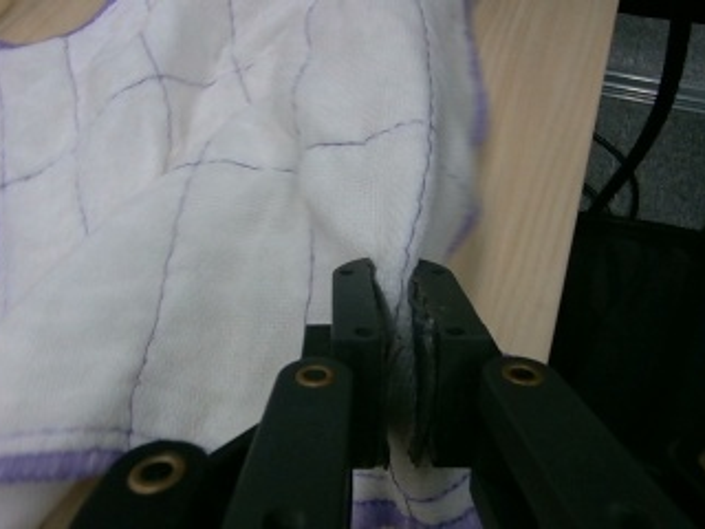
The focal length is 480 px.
Input: what is distance between the point at x=311, y=285 and the point at x=668, y=389
Report lengths in inches.
Output: 7.4
Input: For the point at x=668, y=389 and the point at x=252, y=168, how much farther from the camera is the first in inches?
Output: 1.8
Input: Next: the point at x=346, y=188 or the point at x=219, y=435, which is closer to the camera?
Output: point at x=219, y=435
Input: How distant is the point at x=540, y=311 from the point at x=252, y=168 in inches?
Output: 4.4
Input: Can you estimate how far the point at x=219, y=435 is from the point at x=346, y=188 in inches?
Output: 3.3
